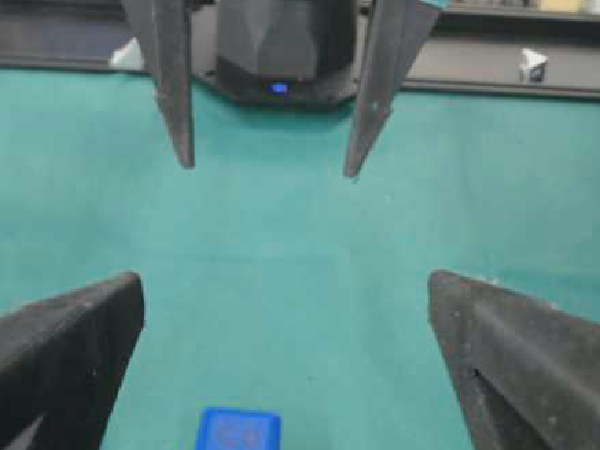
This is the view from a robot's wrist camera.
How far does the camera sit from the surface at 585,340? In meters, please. Looks like 0.109 meters.
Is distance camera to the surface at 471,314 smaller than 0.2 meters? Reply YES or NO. YES
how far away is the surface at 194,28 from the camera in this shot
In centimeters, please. Estimated at 79.0 centimeters.
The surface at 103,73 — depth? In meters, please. Roughly 0.749 meters.
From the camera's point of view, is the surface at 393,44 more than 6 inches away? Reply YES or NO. YES
